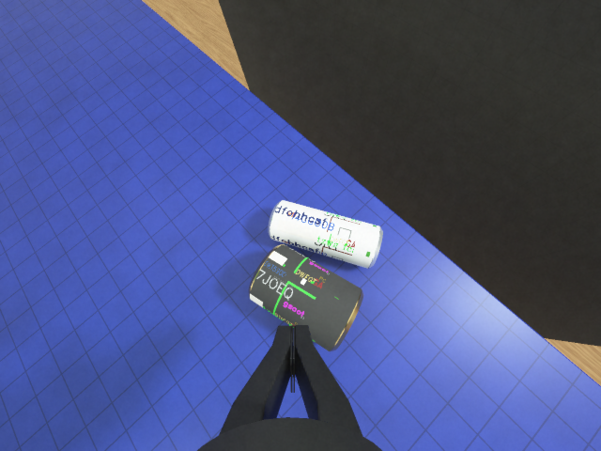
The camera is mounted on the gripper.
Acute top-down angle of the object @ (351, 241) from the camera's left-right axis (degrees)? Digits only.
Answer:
18
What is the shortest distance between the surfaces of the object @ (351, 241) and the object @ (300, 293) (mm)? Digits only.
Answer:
5
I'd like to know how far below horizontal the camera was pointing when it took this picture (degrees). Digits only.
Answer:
71
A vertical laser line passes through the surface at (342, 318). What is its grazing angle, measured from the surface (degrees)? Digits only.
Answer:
89
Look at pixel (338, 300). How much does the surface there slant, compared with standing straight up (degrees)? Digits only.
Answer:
71
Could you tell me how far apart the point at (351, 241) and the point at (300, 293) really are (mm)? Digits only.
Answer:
84
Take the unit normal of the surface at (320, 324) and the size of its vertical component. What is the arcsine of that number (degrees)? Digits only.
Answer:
62
